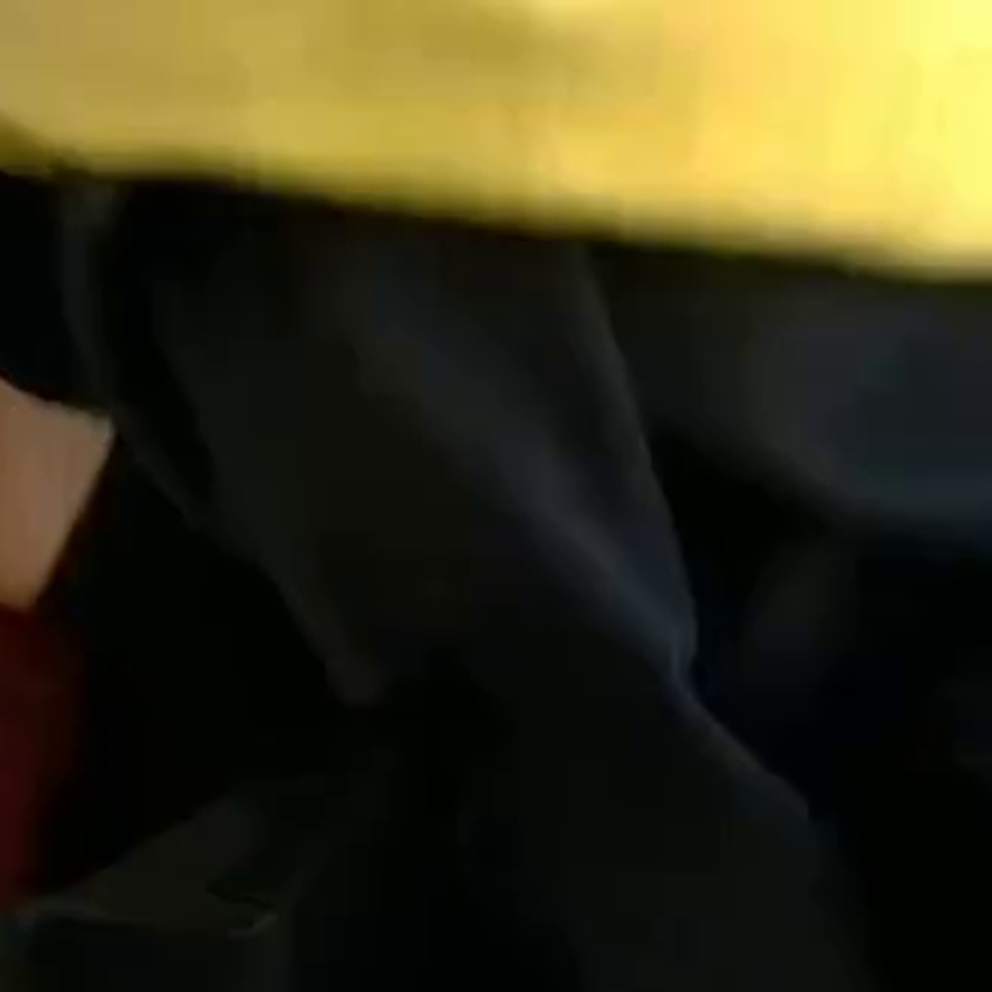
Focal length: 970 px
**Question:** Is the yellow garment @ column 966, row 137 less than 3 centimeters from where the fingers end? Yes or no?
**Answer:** No

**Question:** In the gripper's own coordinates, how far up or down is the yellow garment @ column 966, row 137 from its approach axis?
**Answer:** Up 6.0 centimeters

